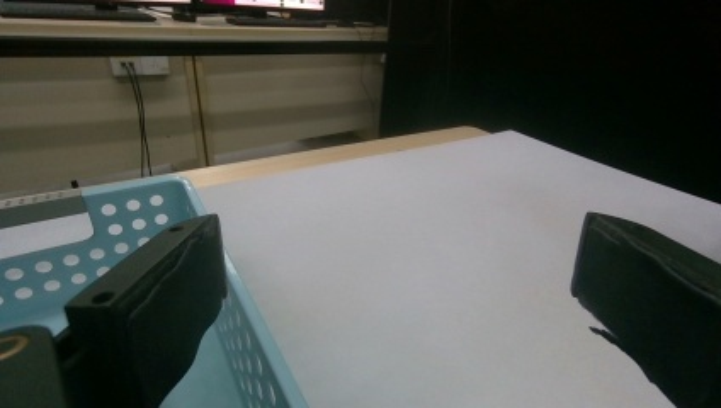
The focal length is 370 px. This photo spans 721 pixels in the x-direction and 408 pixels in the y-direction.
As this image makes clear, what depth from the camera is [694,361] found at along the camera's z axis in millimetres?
60

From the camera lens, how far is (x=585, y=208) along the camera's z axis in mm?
467

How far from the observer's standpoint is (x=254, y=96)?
154.3 cm

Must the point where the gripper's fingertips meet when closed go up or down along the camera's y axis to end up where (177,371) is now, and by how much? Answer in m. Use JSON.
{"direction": "down", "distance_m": 0.025}

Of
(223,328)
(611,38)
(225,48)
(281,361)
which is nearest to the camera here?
(281,361)

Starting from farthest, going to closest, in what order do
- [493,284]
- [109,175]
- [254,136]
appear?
1. [254,136]
2. [109,175]
3. [493,284]

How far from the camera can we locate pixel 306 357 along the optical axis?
243mm

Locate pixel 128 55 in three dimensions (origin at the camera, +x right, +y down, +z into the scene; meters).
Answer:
(-0.608, -0.390, 0.956)

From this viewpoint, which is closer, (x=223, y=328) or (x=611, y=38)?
(x=223, y=328)

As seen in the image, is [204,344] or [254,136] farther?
[254,136]

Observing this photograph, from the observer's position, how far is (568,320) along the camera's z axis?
0.29 m

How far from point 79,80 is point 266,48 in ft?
1.92

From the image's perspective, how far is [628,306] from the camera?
0.239ft

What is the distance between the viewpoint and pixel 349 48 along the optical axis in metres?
1.32

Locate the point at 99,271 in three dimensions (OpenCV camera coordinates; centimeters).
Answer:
(-18.7, 4.8, 26.2)

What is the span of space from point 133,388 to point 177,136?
1.53 meters

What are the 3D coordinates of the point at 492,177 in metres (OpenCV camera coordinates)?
(0.189, -0.038, 0.530)

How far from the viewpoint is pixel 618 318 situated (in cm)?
7.5

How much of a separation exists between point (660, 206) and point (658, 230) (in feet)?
0.26

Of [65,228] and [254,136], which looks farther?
[254,136]

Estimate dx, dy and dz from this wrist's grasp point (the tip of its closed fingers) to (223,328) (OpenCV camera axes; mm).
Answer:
(-92, 67, 107)

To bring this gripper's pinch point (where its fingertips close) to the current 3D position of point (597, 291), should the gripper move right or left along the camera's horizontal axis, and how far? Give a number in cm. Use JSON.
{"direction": "right", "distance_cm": 4.3}

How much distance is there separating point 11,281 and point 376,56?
183.9 cm

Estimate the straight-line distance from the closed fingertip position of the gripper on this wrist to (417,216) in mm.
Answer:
309

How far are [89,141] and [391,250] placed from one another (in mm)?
1296

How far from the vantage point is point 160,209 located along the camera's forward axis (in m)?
0.27

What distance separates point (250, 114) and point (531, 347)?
1510 millimetres
